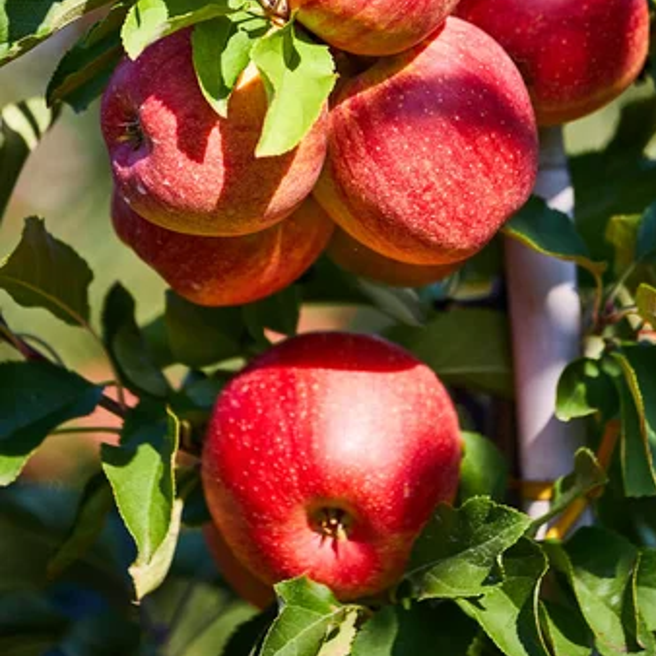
How about the red apple seen at (330, 460), does it exceed 1.4 inches across? Reply YES or NO.
Answer:
YES
Tell me the distance between the camera and the shaded leaf seen at (146, 495). Answer in inches. Answer in a sentence.
Answer:
Relative to the camera, the shaded leaf seen at (146, 495) sits at a depth of 25.8 inches.
Report the depth value at the red apple seen at (330, 460). Answer in inches. Answer in a sentence.
Answer:
The picture puts the red apple seen at (330, 460) at a depth of 26.2 inches.
